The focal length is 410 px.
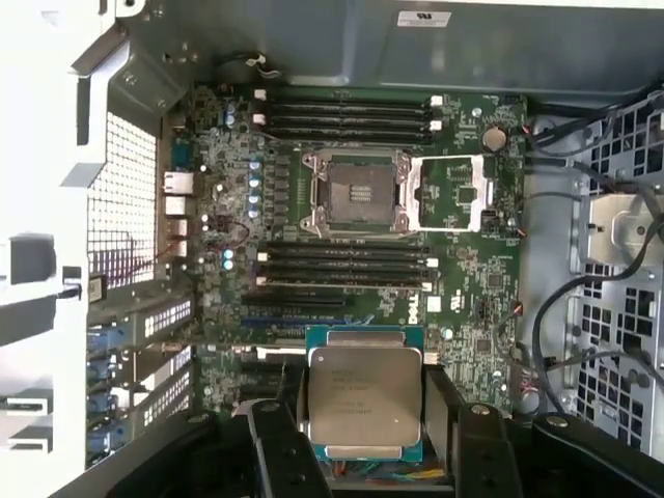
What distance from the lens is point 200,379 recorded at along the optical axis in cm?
36.4

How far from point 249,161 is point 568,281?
31.2 cm

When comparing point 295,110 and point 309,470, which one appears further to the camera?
point 295,110

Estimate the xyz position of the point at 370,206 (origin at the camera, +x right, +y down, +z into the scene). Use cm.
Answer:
(3.3, -4.1, 35.6)

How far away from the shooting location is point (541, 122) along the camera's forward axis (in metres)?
0.37

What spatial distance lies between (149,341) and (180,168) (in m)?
0.15

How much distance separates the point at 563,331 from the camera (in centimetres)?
38.1

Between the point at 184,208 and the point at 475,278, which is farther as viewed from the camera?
the point at 475,278

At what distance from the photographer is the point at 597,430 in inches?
3.93

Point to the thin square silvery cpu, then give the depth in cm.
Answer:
(364,395), 15.6 cm

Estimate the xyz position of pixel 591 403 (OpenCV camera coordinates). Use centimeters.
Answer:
(22.5, 13.0, 35.3)

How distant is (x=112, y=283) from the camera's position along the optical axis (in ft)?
0.84

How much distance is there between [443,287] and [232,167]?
0.21m

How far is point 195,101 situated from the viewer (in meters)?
0.35

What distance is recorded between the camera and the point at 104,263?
24.4 centimetres

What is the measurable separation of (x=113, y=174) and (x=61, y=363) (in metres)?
0.12

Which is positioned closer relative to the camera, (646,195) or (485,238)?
(646,195)

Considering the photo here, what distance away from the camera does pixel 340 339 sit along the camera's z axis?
0.525ft
